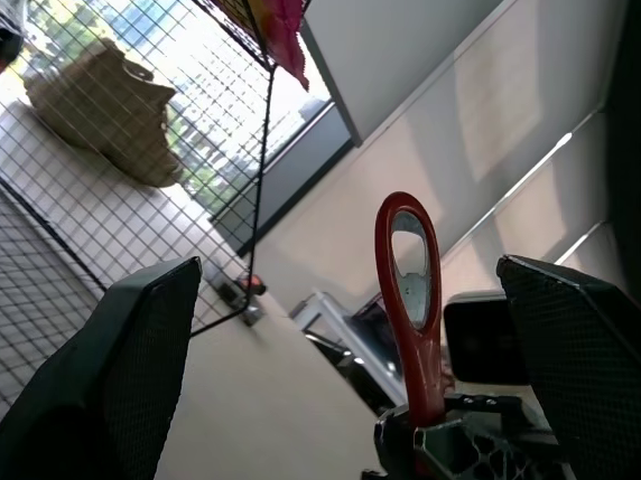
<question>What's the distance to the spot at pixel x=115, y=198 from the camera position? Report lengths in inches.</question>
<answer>I'd say 19.7 inches.</answer>
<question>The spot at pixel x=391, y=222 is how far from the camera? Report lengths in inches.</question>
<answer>The spot at pixel x=391, y=222 sits about 5.1 inches away.</answer>
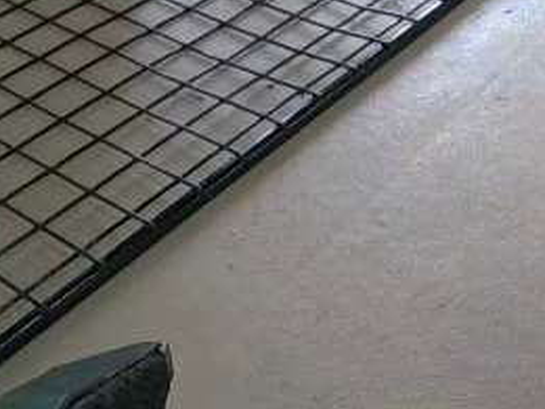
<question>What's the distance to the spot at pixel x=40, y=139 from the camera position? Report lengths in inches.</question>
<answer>I'd say 9.5 inches.</answer>
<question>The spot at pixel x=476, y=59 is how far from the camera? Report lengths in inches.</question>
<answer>The spot at pixel x=476, y=59 sits about 10.2 inches away.</answer>
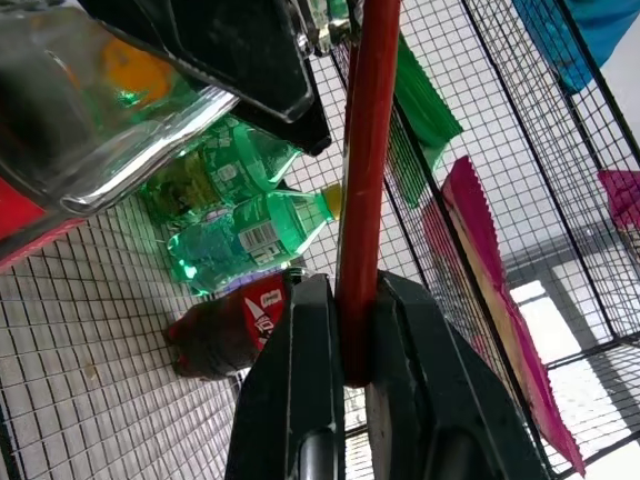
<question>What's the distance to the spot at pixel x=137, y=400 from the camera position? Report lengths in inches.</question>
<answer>I'd say 9.8 inches.</answer>
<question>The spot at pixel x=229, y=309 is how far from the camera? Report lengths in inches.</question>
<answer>The spot at pixel x=229, y=309 sits about 12.2 inches away.</answer>
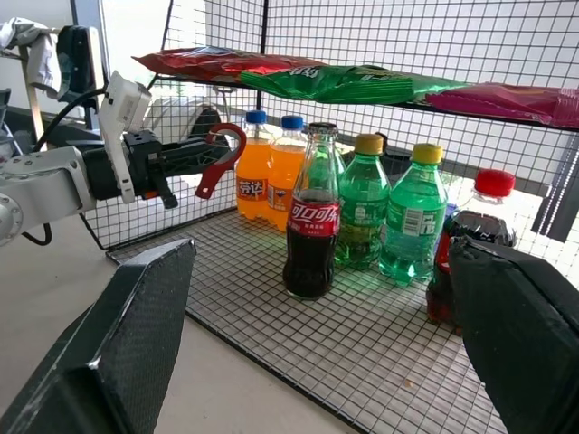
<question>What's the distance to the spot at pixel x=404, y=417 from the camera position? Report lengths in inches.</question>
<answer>I'd say 10.0 inches.</answer>
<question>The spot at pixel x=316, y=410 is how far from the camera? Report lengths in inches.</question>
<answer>The spot at pixel x=316, y=410 sits about 10.1 inches away.</answer>
